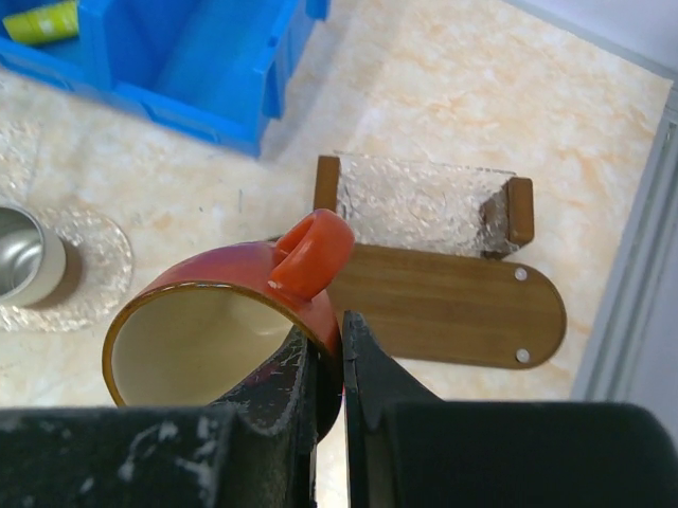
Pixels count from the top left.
Tell me the distance from the viewpoint to pixel (416,352). Measure in mm. No need to be exact. 406 mm
Pixel (368,286): less than 590 mm from camera? yes
Is pixel (473,288) in front of pixel (569,107), as seen from the camera? yes
Compute the depth of pixel (242,221) in camera coordinates. Measure in mm. No need to be exact. 453 mm
Give the 3D distance separating pixel (671,65) and pixel (473,288). Measure in mm. No need to be exact. 411 mm
If I'm looking through this camera, how far away is pixel (671,65) in mm? No need to be exact. 553 mm
